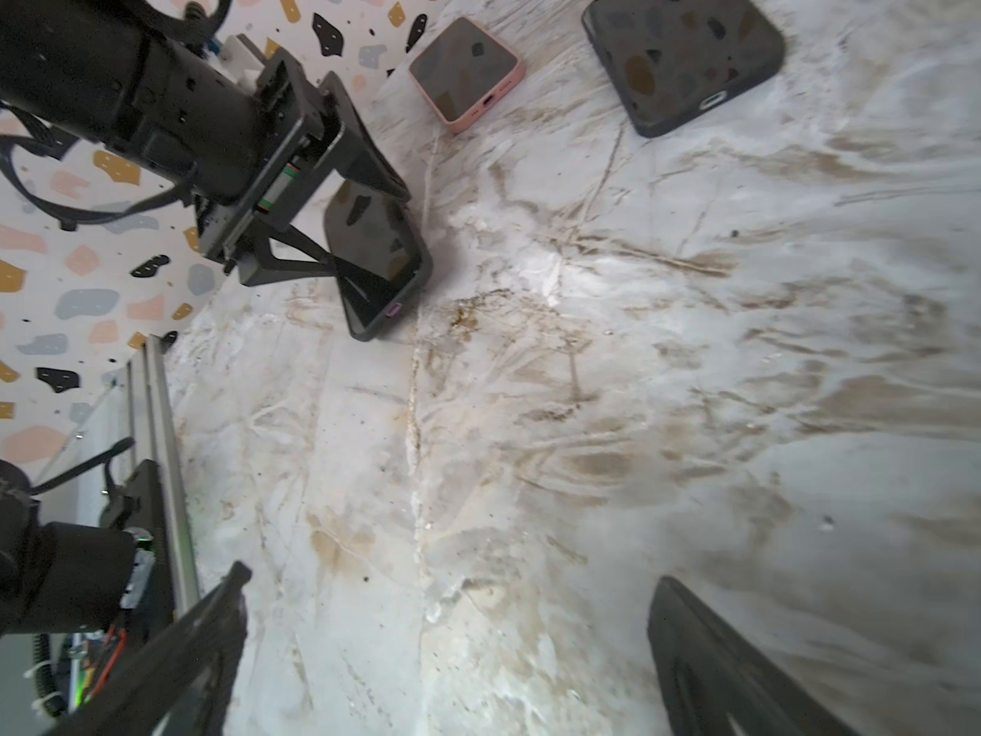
Query: Does a leftward nudge carry the black phone case @ (685, 54) away from the centre or toward the centre of the image?
Result: toward the centre
Query: If the picture stays fixed, which way must the frame move to put the black phone case @ (685, 54) in the centre, right or left?
Result: right
